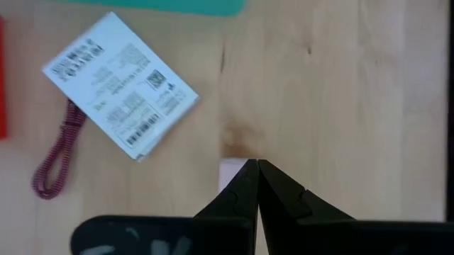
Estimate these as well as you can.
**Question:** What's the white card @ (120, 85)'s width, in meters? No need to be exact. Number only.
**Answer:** 0.08

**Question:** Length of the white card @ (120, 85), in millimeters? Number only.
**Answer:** 117

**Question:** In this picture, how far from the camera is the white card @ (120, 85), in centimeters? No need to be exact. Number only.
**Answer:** 21

